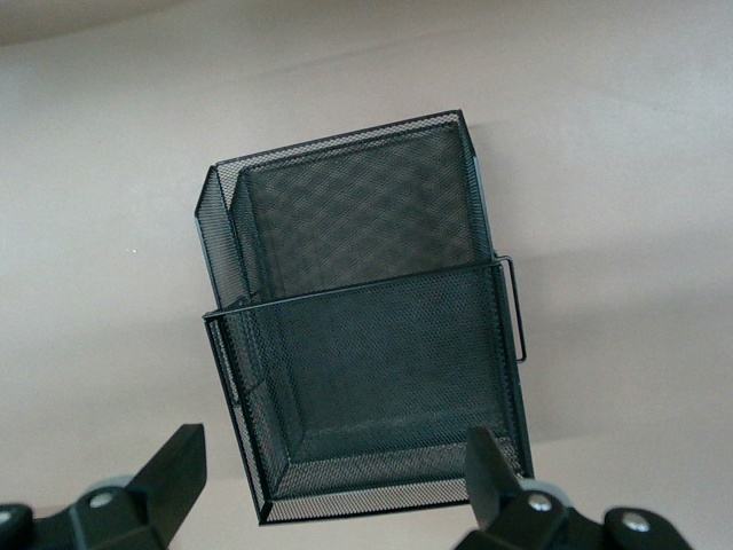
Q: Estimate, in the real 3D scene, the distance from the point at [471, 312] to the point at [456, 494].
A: 7.6 in.
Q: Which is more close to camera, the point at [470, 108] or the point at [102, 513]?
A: The point at [102, 513].
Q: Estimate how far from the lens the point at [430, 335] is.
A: 19.9 in.
